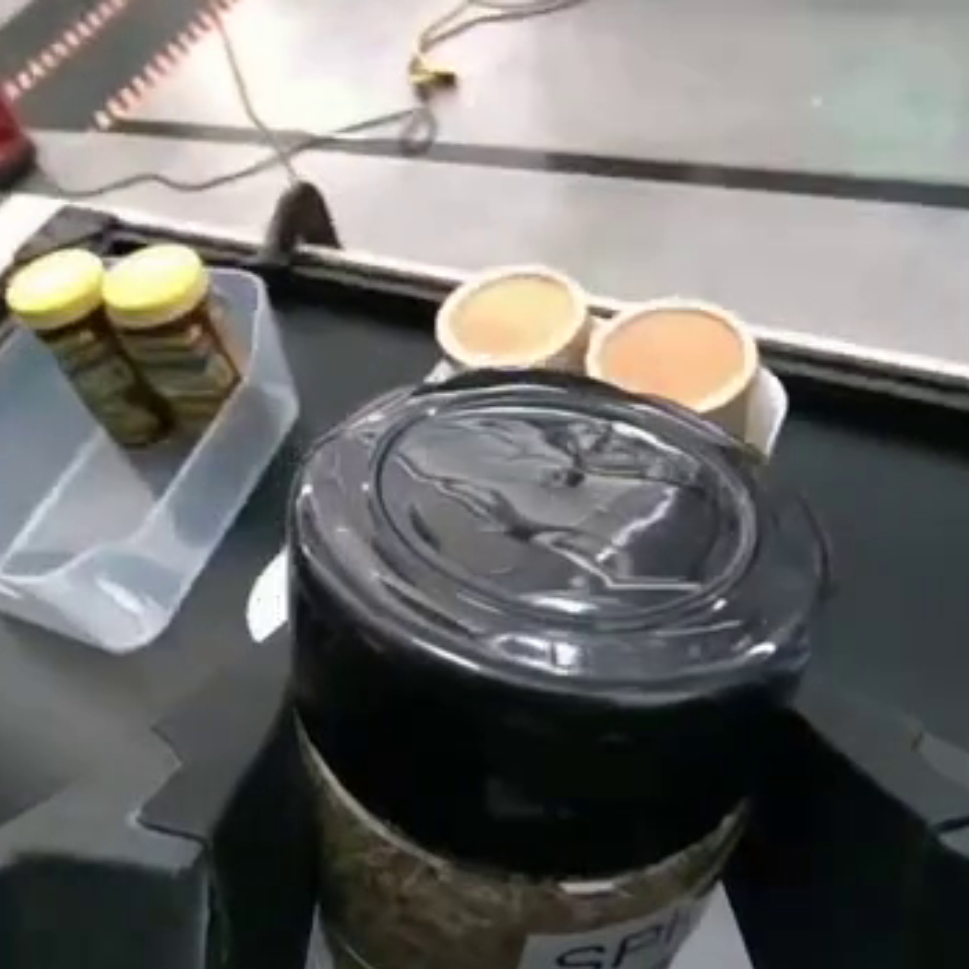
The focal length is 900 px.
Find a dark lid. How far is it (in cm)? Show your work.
Location: (557, 538)
Edges: (296, 481), (823, 587)
Size in the image = √((823 - 296)² + (587 - 481)²) = 538 px
Physical size ≈ 4.7 cm
Distance from the camera = focal length × physical size / size in the image = 900 × 4.7 / 538 = 7.9 cm
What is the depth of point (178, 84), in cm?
285.2
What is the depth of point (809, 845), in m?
0.076
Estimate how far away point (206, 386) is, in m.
0.475
